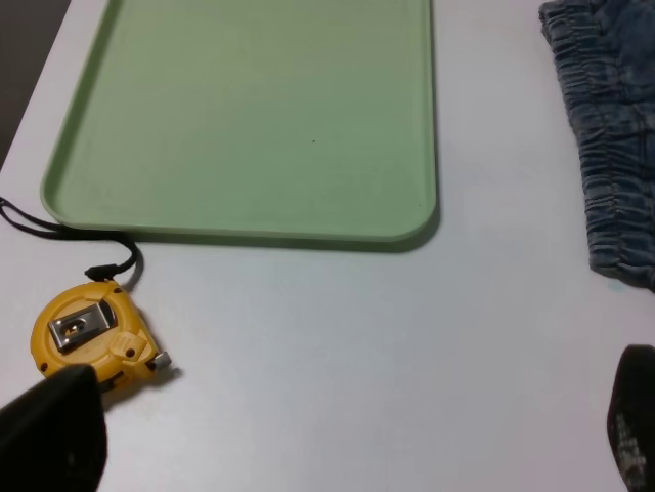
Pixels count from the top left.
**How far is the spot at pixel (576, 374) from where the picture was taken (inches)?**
roughly 14.2in

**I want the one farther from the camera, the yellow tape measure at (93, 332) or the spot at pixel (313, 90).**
the spot at pixel (313, 90)

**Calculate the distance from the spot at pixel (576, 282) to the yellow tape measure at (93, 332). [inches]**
roughly 11.5in

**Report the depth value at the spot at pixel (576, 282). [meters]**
roughly 0.394m

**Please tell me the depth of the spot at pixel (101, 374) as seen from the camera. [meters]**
roughly 0.344m

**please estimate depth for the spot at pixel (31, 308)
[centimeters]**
roughly 38.7cm

